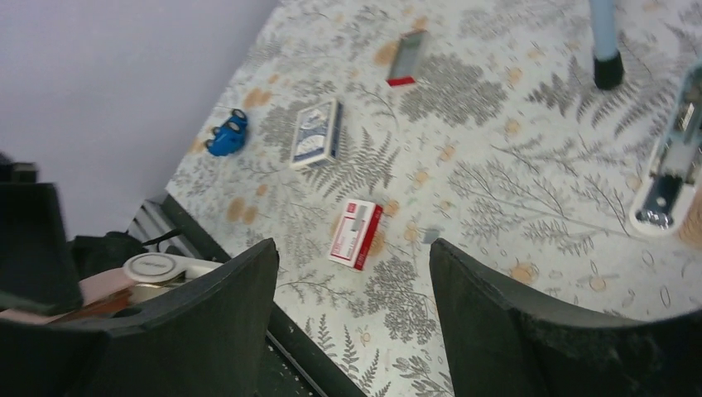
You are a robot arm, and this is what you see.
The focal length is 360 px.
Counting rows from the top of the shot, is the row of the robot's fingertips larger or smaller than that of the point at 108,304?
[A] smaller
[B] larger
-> [A]
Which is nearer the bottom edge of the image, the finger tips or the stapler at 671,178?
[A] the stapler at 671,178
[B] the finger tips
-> [B]
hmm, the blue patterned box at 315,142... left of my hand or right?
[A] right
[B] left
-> [B]
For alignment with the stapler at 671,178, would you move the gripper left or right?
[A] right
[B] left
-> [A]
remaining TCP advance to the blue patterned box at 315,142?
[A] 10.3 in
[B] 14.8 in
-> [A]
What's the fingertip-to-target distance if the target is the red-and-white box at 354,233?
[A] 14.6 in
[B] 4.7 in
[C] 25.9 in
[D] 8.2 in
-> [D]
